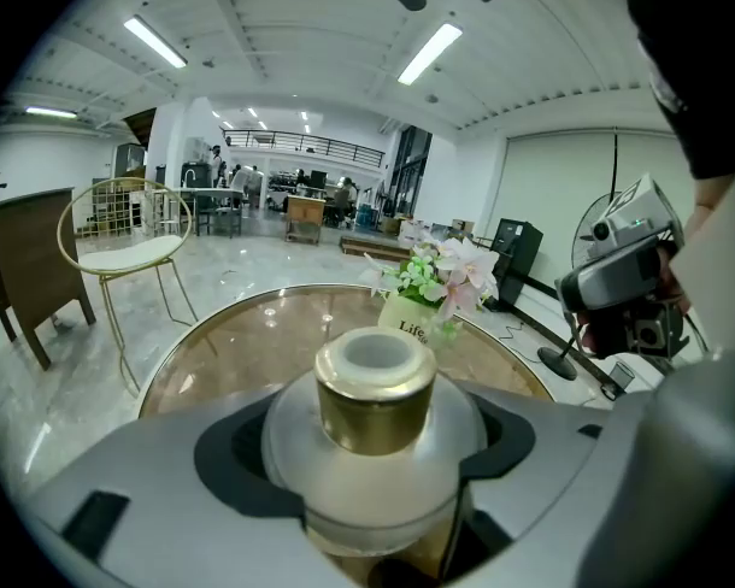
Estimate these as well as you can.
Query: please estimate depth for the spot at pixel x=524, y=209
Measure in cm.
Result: 202.0 centimeters.
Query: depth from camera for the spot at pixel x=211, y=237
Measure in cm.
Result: 237.6 centimeters.
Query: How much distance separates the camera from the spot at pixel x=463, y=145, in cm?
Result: 282.9 centimeters.
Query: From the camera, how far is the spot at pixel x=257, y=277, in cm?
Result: 144.3 centimeters.
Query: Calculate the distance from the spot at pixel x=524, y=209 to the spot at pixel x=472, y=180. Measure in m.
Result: 1.163 meters.
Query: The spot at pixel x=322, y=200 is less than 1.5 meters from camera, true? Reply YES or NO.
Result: NO.
